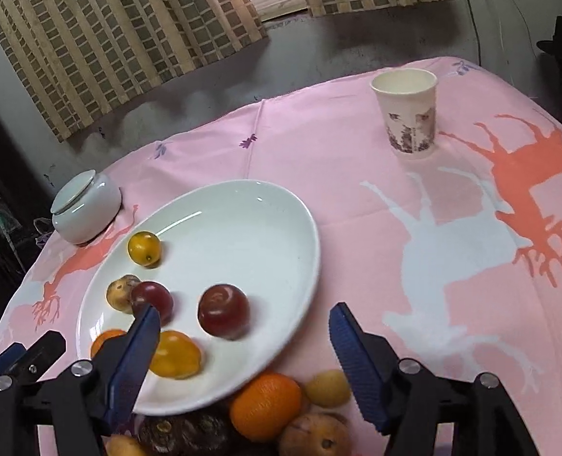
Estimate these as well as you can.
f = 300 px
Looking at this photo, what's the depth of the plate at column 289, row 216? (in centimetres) Around 27.0 cm.
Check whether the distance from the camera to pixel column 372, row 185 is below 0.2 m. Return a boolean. false
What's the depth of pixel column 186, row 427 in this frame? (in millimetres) Estimated at 149 mm.
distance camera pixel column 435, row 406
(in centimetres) 5.9 cm from the camera.
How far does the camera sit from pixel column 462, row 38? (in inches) Close to 28.9 in.
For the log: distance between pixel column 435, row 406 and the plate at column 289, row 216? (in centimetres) roughly 22.1 cm
